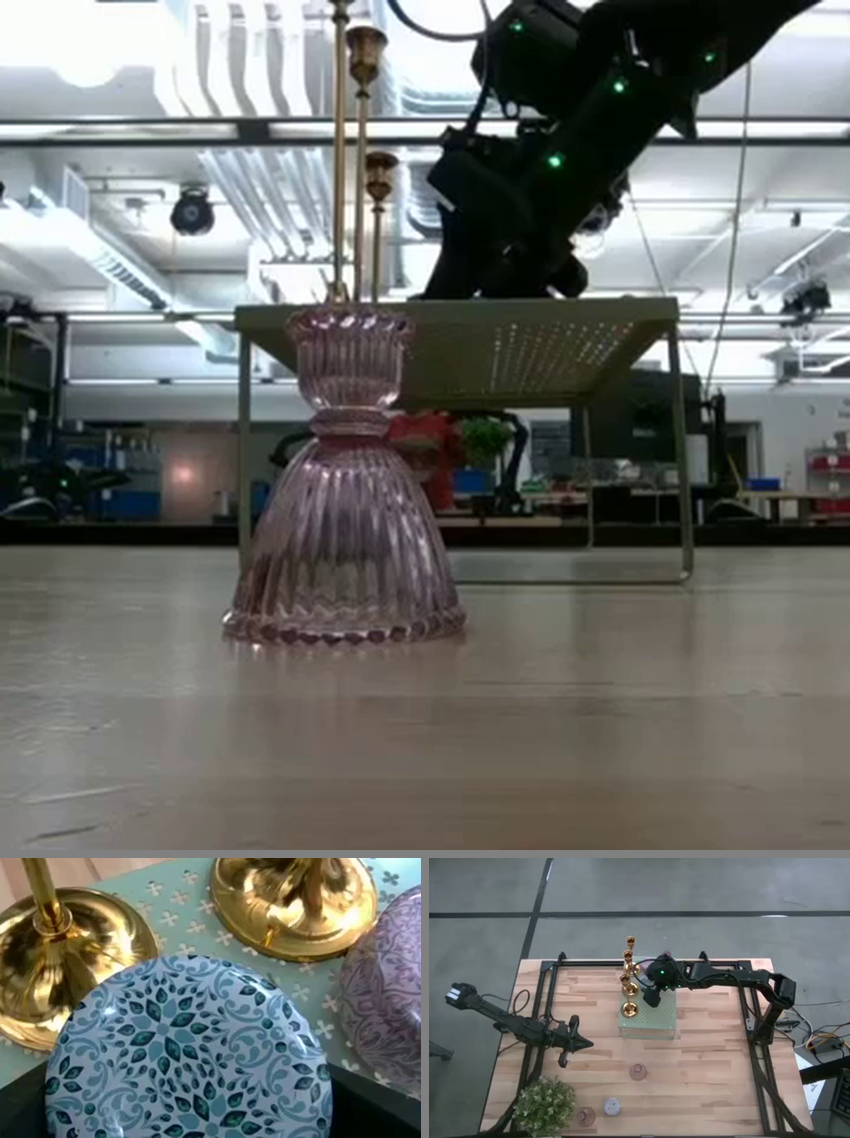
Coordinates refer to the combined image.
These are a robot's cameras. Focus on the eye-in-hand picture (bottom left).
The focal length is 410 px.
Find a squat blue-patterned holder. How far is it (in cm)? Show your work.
Location: (190, 1096)
Opposite edges: (45, 1096), (332, 1096)
Size in the image = 332 - 45 = 287 px
Actual size: about 5.9 cm
Distance from the camera = focal length * actual size / size in the image = 410 * 5.9 / 287 = 8.4 cm
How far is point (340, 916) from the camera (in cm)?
15.4
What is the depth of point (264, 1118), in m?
0.080
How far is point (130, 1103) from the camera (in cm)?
8.3
